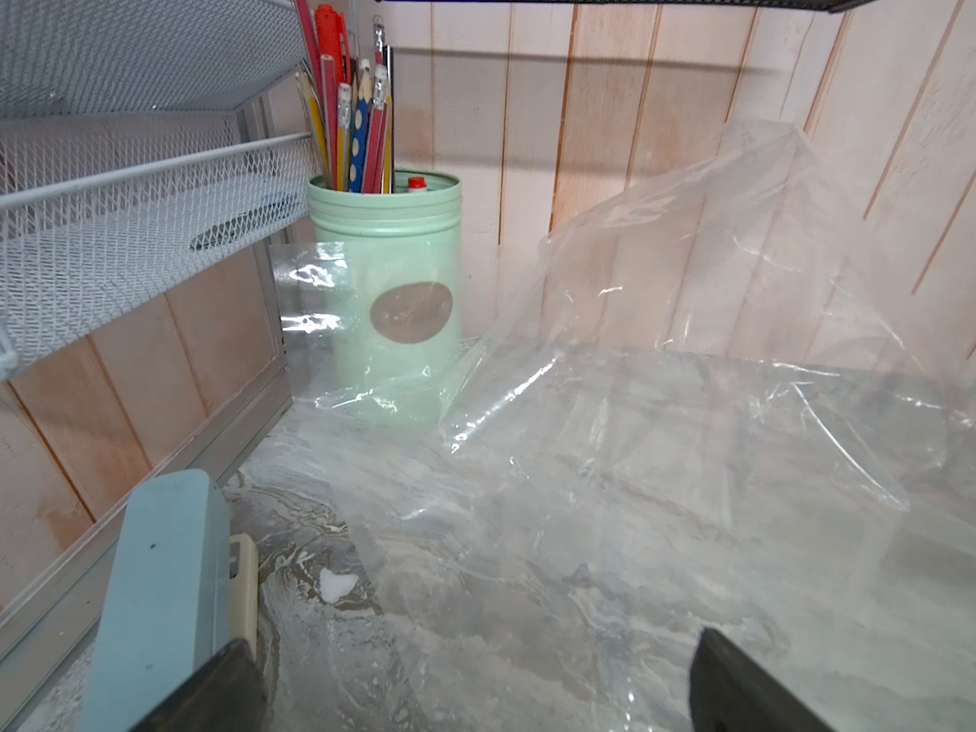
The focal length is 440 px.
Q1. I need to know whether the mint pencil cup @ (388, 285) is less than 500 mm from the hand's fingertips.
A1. yes

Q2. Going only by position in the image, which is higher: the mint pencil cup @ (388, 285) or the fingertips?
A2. the mint pencil cup @ (388, 285)

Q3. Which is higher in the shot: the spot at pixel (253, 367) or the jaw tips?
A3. the spot at pixel (253, 367)

